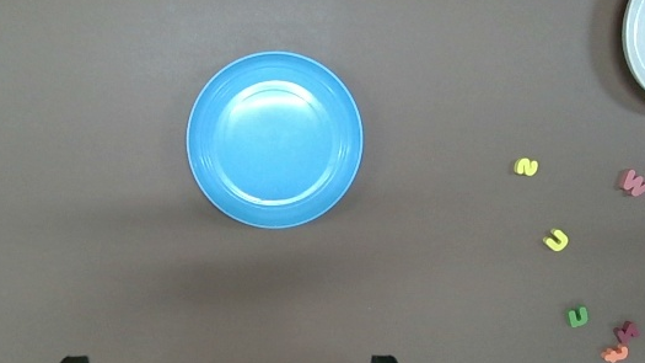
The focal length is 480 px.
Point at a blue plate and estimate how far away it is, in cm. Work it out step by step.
Pixel: (275, 124)
Edges: (212, 202), (337, 77)
Apparent span = sqrt((337 - 212)^2 + (202 - 77)^2) = 177 px
True span ≈ 19.6 cm
Distance from the camera = focal length * true span / apparent span = 480 * 19.6 / 177 = 53.2 cm
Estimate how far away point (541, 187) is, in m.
0.580
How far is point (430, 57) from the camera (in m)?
0.549
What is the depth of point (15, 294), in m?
0.568
